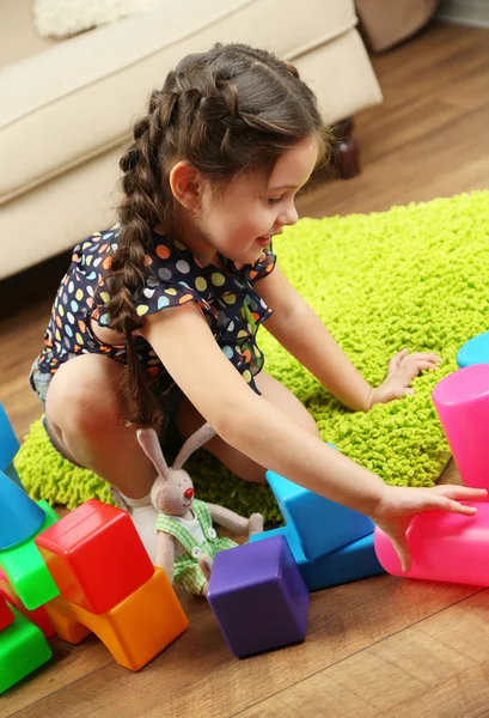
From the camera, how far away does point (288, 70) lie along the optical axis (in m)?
0.91

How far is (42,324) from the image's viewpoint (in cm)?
176

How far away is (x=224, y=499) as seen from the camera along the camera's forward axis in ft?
3.59

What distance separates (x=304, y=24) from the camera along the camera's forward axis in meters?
1.72

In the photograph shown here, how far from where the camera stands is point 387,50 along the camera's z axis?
2.65 meters

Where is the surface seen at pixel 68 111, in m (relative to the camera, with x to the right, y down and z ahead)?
(-0.31, -0.43, 1.60)

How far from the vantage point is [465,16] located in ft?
8.50

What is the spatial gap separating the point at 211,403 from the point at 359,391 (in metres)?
0.32

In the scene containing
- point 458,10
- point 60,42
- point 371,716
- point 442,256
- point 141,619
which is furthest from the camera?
point 458,10

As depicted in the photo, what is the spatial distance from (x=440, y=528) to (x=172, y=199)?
41 cm

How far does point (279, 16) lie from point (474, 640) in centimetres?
128

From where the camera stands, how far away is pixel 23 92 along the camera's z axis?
1.61 m

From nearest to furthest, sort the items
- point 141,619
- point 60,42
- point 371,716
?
point 371,716
point 141,619
point 60,42

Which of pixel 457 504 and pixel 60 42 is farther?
pixel 60 42

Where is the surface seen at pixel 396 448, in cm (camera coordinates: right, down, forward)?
(16, 10, 99)

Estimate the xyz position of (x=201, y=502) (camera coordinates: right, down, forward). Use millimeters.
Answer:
(-48, 160, 1018)

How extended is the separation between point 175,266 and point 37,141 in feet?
2.56

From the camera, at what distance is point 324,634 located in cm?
84

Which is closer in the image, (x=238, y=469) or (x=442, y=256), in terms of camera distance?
(x=238, y=469)

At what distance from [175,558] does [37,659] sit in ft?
0.57

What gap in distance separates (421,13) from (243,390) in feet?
6.86

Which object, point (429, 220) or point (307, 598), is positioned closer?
point (307, 598)

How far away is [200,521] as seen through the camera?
3.28ft
